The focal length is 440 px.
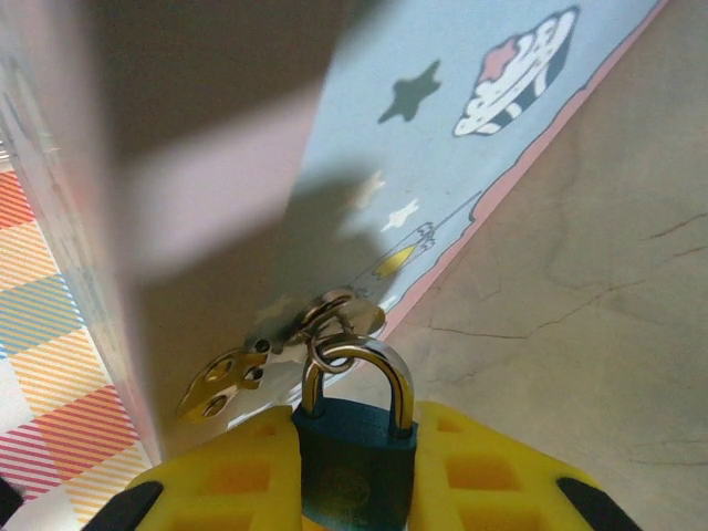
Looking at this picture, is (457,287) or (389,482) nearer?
(389,482)

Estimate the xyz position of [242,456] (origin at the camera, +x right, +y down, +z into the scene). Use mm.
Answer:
(-17, 31, 71)

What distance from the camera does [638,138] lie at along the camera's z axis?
0.07 meters

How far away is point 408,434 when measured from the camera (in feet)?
0.26

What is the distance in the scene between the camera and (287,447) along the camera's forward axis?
0.241ft

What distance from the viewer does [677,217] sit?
0.07m

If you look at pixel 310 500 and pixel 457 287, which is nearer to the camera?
pixel 310 500

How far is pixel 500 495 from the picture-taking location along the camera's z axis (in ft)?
0.20

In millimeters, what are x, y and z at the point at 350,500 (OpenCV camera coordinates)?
(0, 42, 78)

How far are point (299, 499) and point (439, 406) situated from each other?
36mm

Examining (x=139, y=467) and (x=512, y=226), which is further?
(x=139, y=467)

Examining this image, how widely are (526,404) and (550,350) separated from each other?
19mm

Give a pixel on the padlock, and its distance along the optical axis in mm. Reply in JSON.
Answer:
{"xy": [354, 470], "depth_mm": 77}

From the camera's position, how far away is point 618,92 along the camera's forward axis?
6.8 cm

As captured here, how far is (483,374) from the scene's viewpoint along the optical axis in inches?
4.52

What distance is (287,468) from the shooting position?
0.07m
